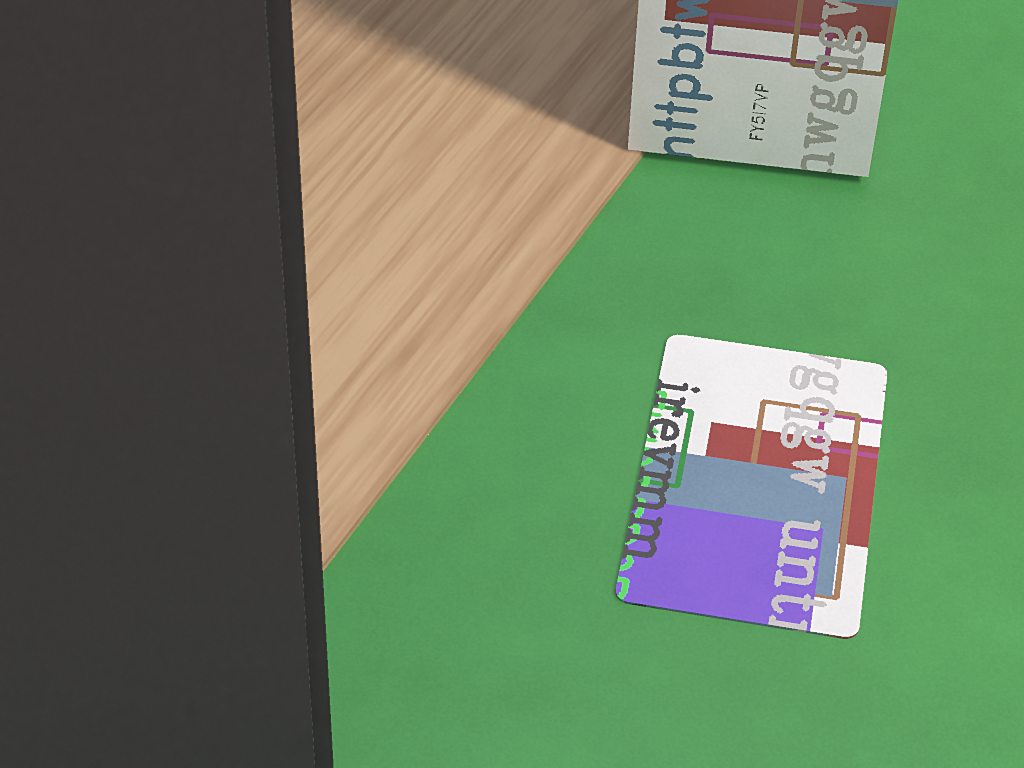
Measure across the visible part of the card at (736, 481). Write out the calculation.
True span ≈ 5.4 cm
Edge pixels: (641, 466), (872, 503)
Span in the image = sqrt((872 - 641)^2 + (503 - 466)^2) = 234 px
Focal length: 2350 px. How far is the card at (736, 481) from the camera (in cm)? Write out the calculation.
Distance = focal length * true span / span in the image = 2350 * 5.4 / 234 = 54.2 cm
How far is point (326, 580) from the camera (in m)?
0.522
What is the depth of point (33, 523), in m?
0.384
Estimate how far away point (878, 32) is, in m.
0.585
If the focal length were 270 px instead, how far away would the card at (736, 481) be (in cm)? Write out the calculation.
Distance = focal length * true span / span in the image = 270 * 5.4 / 234 = 6.2 cm
